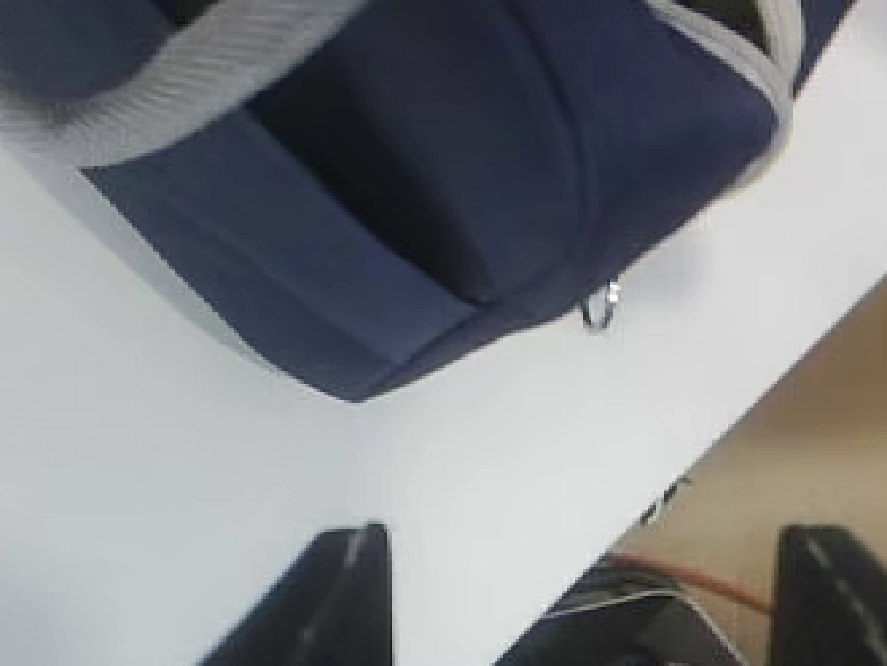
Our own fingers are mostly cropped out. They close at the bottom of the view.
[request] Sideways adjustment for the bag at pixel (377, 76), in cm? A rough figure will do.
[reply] left 4 cm
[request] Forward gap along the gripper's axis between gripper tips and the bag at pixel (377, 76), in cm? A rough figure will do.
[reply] about 15 cm
